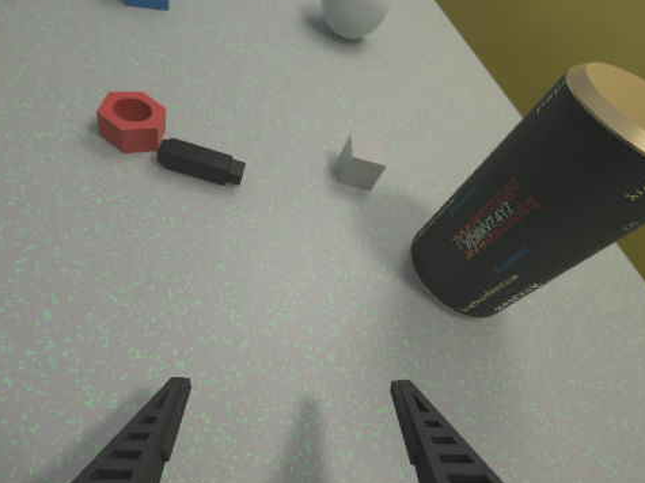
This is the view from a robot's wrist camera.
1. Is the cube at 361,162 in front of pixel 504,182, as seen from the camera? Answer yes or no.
no
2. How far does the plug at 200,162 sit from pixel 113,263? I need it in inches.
2.8 inches
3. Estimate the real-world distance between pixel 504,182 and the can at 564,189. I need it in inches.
0.9 inches
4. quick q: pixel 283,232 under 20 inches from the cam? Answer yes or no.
yes
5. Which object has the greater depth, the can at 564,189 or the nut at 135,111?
the nut
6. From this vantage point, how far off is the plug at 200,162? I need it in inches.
8.2 inches
